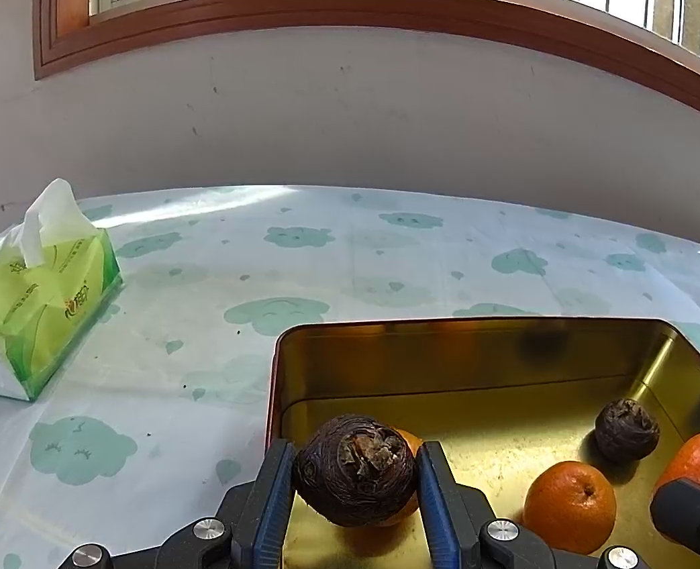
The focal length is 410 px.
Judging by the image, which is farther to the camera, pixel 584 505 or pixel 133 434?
pixel 133 434

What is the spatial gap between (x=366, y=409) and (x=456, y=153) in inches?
18.83

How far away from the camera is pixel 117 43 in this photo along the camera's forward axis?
0.502 m

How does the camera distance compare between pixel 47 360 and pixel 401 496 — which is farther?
pixel 47 360

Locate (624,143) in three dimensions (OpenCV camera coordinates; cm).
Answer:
(43.0, -24.3, 52.6)

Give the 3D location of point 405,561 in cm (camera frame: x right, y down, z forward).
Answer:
(2.1, 10.6, 13.2)

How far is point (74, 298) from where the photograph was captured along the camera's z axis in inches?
8.93

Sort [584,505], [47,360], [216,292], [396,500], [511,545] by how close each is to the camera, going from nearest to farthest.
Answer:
[511,545] < [396,500] < [584,505] < [47,360] < [216,292]

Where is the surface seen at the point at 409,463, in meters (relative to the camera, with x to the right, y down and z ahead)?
(0.016, 0.048, 0.104)

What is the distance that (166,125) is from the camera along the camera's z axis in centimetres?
58.1

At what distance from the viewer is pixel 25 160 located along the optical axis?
1.980ft

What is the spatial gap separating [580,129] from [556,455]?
0.542 metres

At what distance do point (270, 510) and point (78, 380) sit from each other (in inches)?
7.71

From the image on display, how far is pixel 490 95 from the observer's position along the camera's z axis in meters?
0.528

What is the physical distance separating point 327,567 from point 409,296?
0.667ft

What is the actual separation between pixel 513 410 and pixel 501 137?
473 millimetres

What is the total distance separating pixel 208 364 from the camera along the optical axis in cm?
22.7

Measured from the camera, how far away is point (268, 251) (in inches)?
13.89

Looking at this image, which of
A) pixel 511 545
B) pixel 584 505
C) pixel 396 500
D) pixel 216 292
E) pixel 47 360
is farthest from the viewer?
pixel 216 292

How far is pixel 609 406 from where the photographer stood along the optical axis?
0.181 meters

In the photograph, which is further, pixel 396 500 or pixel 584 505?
pixel 584 505

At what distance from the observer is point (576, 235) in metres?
0.436

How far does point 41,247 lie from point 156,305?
3.89 inches
